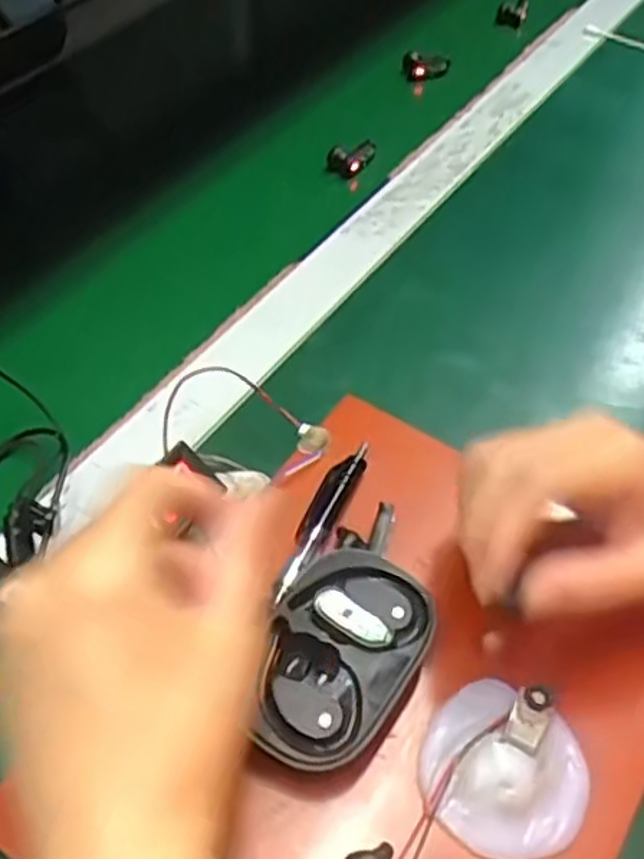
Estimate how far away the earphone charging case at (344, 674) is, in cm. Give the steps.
Endpoints: (391, 562), (273, 758)
True size ≈ 9.0 cm
Size in the image = √((391 - 273)² + (758 - 562)²) = 229 px
Focal length ≈ 830 px
Depth = focal length × true size / size in the image = 830 × 9.0 / 229 = 32.6 cm
